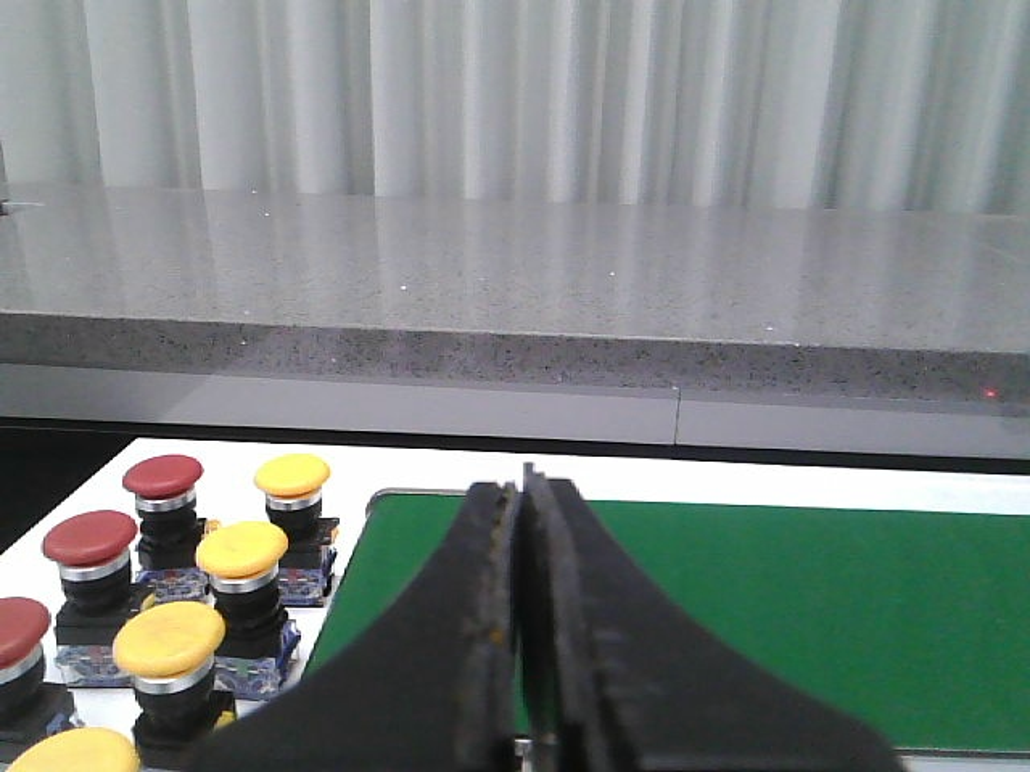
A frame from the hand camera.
Q: is the yellow button at [166, 642] thinner than 1.6 cm across
[A] No
[B] Yes
A: A
Q: How far is the yellow button at [166, 642] from where the picture was taken?
[A] 18.6 cm
[B] 28.9 cm
[C] 44.9 cm
[D] 69.8 cm
A: B
